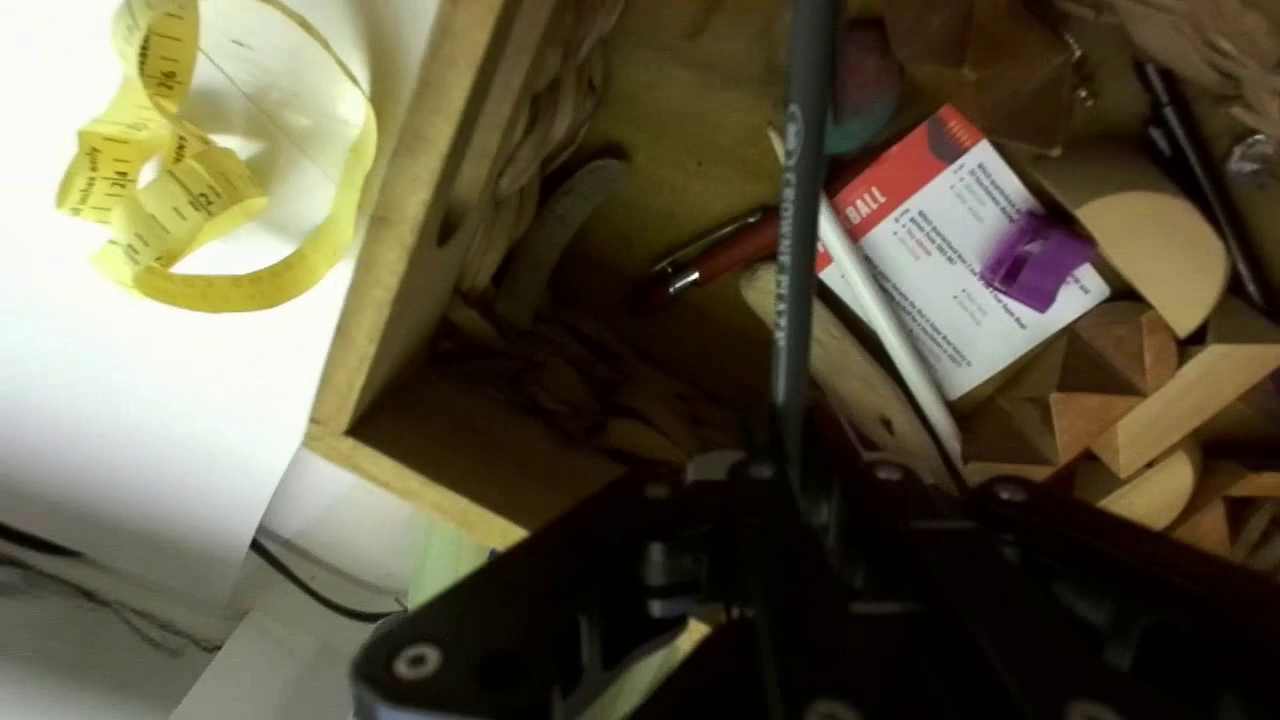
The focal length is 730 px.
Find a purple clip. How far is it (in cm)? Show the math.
Pixel: (1035, 261)
Edge pixels: (1014, 299), (1063, 223)
Size in the image = √((1063 - 1014)² + (299 - 223)²) = 90 px
Real size ≈ 2.6 cm
Distance = focal length × real size / size in the image = 730 × 2.6 / 90 = 21.1 cm
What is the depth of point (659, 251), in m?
0.254
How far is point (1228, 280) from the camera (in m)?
0.225
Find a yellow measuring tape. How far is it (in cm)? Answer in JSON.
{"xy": [238, 292], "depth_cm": 25.8}
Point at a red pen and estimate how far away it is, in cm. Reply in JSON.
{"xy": [724, 249], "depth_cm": 24.5}
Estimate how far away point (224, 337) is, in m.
0.295
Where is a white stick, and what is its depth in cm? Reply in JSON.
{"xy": [884, 309], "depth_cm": 24.0}
